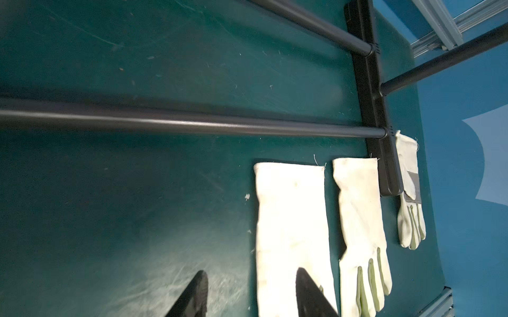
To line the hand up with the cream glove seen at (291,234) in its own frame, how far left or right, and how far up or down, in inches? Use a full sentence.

To line the gripper up with the cream glove seen at (291,234) in its own frame, it should move 2.1 in right and 3.2 in down.

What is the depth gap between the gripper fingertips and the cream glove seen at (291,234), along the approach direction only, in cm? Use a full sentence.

Only counting the approach direction, the cream glove seen at (291,234) is forward of the fingertip plane by 10.7 cm.

